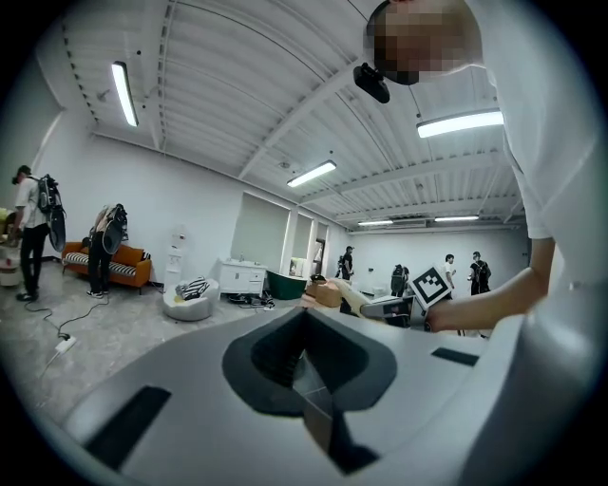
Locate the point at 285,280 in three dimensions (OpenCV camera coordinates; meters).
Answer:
(-0.433, 0.950, 3.303)

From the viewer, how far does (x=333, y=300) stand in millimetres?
3306

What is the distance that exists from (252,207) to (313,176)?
6.158 feet

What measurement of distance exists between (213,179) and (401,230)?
5405 mm

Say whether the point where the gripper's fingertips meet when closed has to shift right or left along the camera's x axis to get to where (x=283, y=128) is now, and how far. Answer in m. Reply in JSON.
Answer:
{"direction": "left", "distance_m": 0.273}

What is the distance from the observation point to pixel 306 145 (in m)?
2.106

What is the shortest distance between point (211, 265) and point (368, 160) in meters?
3.709

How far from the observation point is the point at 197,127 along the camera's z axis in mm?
1679

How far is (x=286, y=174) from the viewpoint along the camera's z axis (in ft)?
9.942

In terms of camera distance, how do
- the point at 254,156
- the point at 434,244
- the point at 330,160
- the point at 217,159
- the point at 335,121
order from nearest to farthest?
the point at 335,121 → the point at 330,160 → the point at 254,156 → the point at 217,159 → the point at 434,244

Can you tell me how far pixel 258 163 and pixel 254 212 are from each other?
124.3 centimetres

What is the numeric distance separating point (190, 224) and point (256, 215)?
1.565 metres

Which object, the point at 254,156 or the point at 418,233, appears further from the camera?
the point at 418,233

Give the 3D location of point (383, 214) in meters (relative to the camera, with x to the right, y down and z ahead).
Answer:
(2.326, -0.746, 3.857)

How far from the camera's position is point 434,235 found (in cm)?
344.1

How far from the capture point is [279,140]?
80.75 inches

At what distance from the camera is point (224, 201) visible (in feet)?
9.791

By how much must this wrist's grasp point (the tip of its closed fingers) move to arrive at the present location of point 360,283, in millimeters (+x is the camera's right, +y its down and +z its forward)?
(2075, 1530, 4846)

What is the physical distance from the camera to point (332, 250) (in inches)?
202.08

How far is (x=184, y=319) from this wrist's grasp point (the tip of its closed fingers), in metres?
2.267

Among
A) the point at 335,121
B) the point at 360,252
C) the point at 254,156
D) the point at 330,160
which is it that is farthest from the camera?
the point at 360,252

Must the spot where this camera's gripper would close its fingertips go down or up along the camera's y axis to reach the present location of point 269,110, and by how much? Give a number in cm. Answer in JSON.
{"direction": "up", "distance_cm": 177.2}

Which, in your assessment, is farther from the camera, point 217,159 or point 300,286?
point 300,286

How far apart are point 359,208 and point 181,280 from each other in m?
4.851

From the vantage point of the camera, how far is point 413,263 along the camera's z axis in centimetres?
380.7

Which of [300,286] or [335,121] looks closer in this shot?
[335,121]

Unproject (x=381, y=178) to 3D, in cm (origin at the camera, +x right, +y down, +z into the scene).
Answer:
(147.8, -117.5, 242.1)
